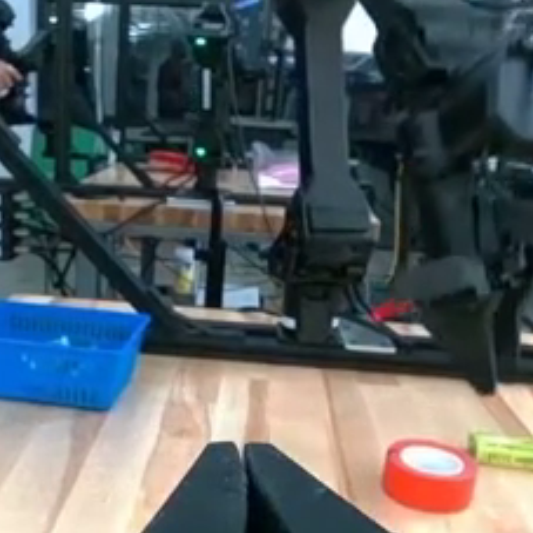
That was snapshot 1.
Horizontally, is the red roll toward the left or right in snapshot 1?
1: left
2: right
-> 2
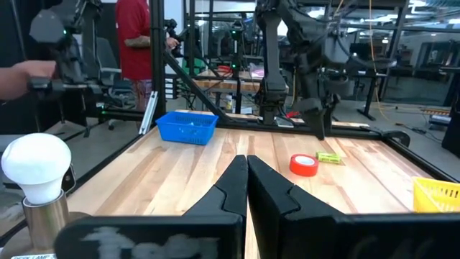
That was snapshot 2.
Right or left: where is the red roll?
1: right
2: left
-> 1
